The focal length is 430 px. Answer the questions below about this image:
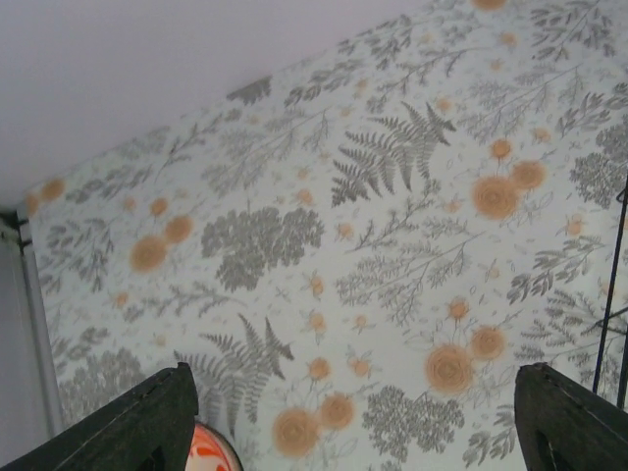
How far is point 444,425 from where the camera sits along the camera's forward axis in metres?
0.351

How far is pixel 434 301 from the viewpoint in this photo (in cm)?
38.8

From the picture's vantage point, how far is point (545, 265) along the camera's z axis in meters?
0.378

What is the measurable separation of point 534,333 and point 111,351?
40.4 cm

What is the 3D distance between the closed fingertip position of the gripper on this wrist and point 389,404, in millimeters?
300

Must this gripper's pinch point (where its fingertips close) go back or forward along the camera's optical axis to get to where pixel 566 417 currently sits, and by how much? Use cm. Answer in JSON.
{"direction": "back", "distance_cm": 2.6}

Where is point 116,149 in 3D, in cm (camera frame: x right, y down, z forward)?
(-23.5, -10.3, 52.4)

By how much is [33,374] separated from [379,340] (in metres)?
0.356

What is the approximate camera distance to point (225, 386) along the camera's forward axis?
1.315 ft

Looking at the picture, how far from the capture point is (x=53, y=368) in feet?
1.462

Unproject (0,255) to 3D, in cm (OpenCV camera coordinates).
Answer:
(-35.9, 2.3, 51.1)

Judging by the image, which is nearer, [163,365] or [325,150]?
[163,365]

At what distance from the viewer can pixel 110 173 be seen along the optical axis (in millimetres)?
513

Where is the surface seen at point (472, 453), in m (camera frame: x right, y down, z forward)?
(0.131, 0.180, 0.340)

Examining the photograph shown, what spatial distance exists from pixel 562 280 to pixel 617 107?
0.201 m

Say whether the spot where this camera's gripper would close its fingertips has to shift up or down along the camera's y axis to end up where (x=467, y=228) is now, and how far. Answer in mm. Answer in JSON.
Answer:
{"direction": "up", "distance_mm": 41}

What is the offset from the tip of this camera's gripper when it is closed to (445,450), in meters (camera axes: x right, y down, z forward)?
(0.101, 0.145, 0.250)

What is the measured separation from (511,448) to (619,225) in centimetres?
22.6

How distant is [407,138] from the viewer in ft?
1.481

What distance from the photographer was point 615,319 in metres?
0.351

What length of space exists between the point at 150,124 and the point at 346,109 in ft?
0.765

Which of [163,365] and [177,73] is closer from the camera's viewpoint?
[163,365]

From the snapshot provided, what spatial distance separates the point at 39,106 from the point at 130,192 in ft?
0.387

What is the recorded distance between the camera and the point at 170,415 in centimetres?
8.5

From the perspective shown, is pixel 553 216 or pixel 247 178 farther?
pixel 247 178
